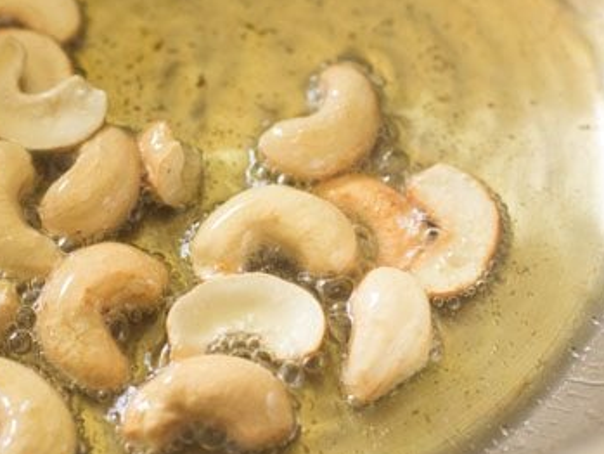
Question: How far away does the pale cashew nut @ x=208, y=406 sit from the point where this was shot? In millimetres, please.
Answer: Approximately 269 millimetres.

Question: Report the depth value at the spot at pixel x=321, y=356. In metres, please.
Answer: Estimated at 0.285 metres.

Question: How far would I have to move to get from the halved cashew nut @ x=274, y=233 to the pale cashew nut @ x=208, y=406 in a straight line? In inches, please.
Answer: Best guess: 1.4 inches.

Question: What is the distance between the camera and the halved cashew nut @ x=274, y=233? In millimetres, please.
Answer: I'd say 291 millimetres.

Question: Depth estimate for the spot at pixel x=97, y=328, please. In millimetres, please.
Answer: Its depth is about 278 millimetres.

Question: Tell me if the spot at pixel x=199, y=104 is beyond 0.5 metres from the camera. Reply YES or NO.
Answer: NO

